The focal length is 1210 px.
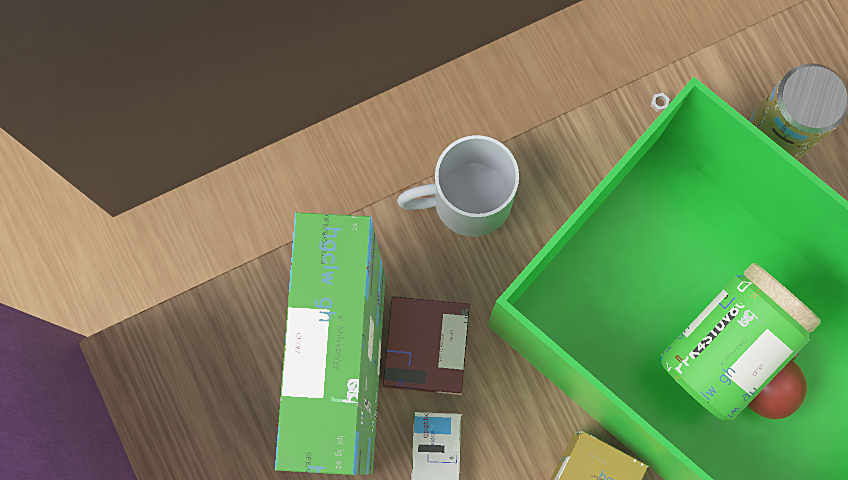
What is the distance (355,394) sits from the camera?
0.871 meters

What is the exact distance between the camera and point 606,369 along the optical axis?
1.159m

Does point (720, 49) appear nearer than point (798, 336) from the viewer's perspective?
No

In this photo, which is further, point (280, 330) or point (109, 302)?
point (109, 302)

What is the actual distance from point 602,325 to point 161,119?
0.699m

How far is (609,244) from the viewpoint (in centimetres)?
118.2

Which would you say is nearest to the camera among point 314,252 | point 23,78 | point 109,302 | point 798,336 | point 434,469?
point 314,252

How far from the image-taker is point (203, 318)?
117.4cm

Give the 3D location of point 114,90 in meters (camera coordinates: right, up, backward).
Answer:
(-0.364, 0.176, -1.422)

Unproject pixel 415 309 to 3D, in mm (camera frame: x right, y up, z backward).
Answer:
(-8, -66, -1147)

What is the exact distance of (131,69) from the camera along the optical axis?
4.559 feet

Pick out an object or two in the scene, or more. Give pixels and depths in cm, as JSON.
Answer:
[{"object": "mug", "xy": [470, 186], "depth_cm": 119.3}]

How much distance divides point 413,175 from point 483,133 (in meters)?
0.128

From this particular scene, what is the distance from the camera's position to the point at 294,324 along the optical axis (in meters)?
0.881

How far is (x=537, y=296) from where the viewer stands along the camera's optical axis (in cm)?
117.3

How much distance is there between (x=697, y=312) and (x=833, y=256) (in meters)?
0.136

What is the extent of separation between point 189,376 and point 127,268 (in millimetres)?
725

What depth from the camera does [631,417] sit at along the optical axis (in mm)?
985
